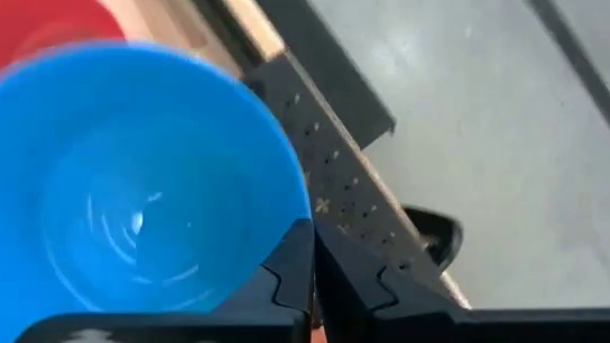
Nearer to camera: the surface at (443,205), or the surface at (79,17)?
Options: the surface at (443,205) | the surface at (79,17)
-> the surface at (79,17)
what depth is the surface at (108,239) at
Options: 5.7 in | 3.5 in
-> 5.7 in
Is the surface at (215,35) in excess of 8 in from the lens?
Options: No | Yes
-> Yes
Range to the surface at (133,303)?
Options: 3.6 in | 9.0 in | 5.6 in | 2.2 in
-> 5.6 in
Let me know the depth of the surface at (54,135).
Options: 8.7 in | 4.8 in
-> 4.8 in
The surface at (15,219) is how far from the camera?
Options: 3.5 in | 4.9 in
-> 4.9 in
